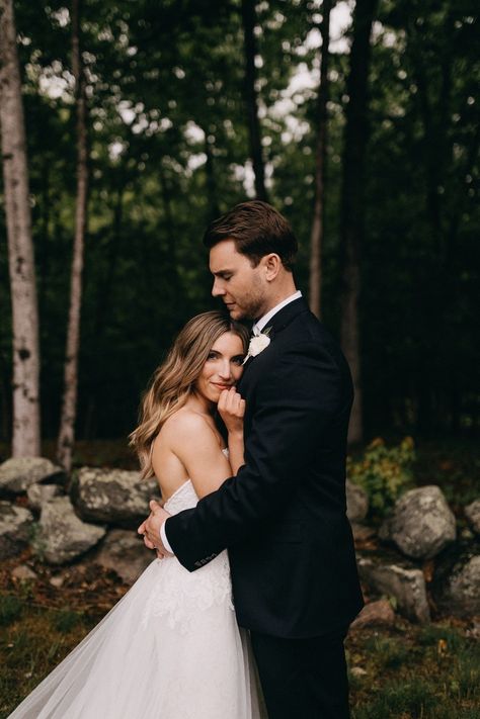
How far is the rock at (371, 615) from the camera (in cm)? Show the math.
Endpoints: (352, 624), (395, 619)
Real size ≈ 35.3 cm
Apparent size = √((395 − 352)² + (624 − 619)²) = 43 px
Focal length ≈ 660 px
Depth = focal length × real size ÷ apparent size = 660 × 35.3 ÷ 43 = 541.8 cm
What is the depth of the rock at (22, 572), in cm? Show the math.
Endpoints: (11, 574), (36, 574)
Real size ≈ 21.4 cm
Apparent size = 36 − 11 = 25 px
Depth = focal length × real size ÷ apparent size = 660 × 21.4 ÷ 25 = 565.0 cm
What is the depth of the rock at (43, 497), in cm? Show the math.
Endpoints: (26, 492), (61, 492)
Real size ≈ 33.3 cm
Apparent size = 61 − 26 = 35 px
Depth = focal length × real size ÷ apparent size = 660 × 33.3 ÷ 35 = 627.9 cm
